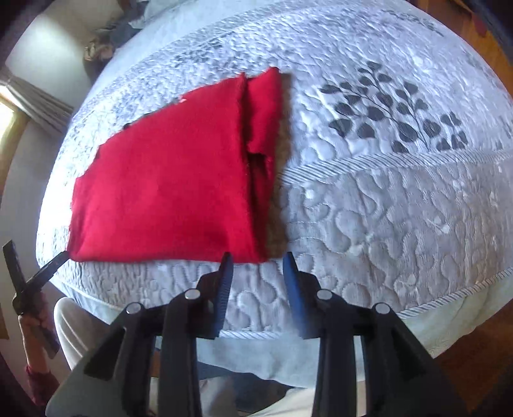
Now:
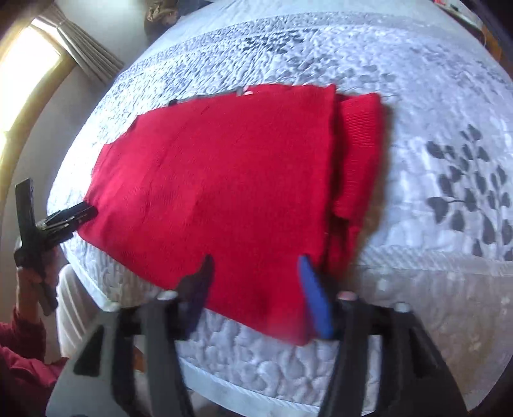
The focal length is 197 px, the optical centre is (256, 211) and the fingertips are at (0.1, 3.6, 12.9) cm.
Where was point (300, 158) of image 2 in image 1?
[221, 129]
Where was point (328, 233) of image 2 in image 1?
[249, 168]
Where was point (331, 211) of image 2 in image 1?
[246, 152]
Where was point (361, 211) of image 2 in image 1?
[271, 147]
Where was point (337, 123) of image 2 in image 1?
[246, 97]
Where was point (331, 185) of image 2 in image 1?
[243, 137]
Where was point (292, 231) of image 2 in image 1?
[224, 177]
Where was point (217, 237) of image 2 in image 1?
[175, 203]
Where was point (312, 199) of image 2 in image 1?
[233, 152]
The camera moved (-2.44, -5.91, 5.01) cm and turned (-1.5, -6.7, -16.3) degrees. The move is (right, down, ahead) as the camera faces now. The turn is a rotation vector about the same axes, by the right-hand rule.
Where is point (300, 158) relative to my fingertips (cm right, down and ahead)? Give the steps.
Match in image 1: (221, 129)
Lens distortion: too large to triangulate
Estimated depth ~ 15.9 cm
Right of the camera = (x - centre x) * depth / focal length = (300 - 256) * 15.9 / 197 = 3.6 cm
Down from the camera = (y - centre y) * depth / focal length = (158 - 211) * 15.9 / 197 = -4.3 cm
From the fingertips = (right, down, depth) - fingertips = (3.6, -4.3, 15.9) - (0.1, 3.6, 12.9) = (3.5, -7.9, 3.0) cm
Is that point where the fingertips would close? no
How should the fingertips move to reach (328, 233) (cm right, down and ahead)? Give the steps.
Match in image 1: (249, 168)
Lens distortion: small
Corrected for the turn = (249, 168) rotated by (1.5, 6.7, 16.3) degrees = (285, 165)
Shift in y = 165 - 233 = -68 px
Pixels from centre = 165 - 211 = -46 px
Depth = (focal length * move down - pixels from centre * move ahead) / shift = (197 * (-5.91) - (-46) * 5.01) / (-68) = (-1164.27 - (-230.46)) / (-68) = -933.81 / (-68) = 13.7 cm
Right of the camera ~ 5.3 cm
Down from the camera ~ 1.6 cm
From the fingertips = (right, down, depth) - fingertips = (5.3, 1.6, 13.7) - (0.1, 3.6, 12.9) = (5.2, -2.0, 0.8) cm
Is that point where the fingertips would close? no
